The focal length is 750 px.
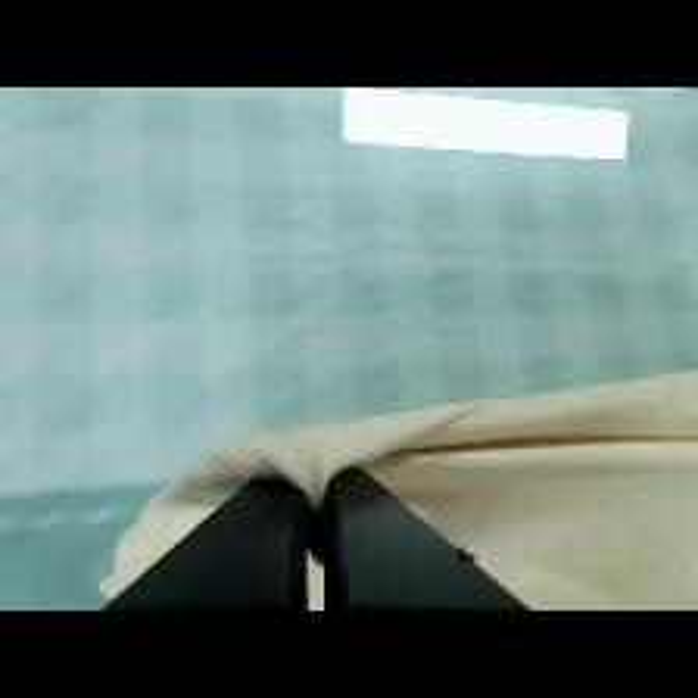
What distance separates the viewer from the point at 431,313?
620 millimetres

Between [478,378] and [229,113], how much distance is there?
0.304 metres

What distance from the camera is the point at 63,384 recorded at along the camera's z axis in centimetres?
52.3

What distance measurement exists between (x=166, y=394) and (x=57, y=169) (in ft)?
0.641

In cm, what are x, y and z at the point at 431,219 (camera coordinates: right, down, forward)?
(9.2, -12.2, 64.8)

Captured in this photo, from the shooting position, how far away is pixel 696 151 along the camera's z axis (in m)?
0.756

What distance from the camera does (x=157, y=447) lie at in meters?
0.526

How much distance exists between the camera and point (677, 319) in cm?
68.7

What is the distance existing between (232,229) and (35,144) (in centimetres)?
16.1

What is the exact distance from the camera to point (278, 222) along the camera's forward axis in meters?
0.608

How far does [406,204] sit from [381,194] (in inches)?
0.92

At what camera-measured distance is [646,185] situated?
0.725 metres

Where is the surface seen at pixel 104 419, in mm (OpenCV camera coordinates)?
(-154, 41, 523)

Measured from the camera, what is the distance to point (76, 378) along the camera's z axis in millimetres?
526

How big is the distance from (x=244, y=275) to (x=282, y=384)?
0.092 meters

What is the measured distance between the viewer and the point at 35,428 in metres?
0.509

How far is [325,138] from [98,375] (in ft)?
0.928

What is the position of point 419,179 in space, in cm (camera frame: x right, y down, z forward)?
(8.2, -16.0, 65.7)

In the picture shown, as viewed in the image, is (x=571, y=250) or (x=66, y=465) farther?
(x=571, y=250)
